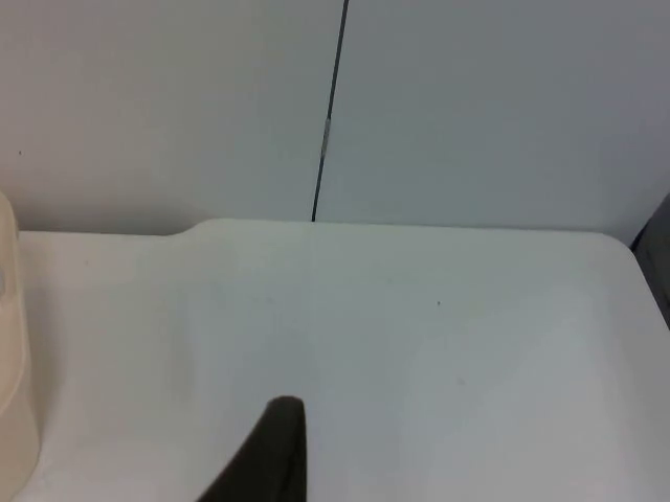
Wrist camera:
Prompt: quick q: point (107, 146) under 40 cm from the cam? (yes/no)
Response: No

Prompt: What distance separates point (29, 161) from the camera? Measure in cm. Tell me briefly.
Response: I'd say 63.1 cm.

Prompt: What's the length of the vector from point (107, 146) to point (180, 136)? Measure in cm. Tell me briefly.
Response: approx 7.2 cm

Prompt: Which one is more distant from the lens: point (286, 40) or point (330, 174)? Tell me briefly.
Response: It's point (330, 174).

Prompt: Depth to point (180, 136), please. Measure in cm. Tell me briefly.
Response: 62.1 cm from the camera.

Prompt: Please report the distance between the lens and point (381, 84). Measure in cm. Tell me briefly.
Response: About 59.3 cm from the camera.

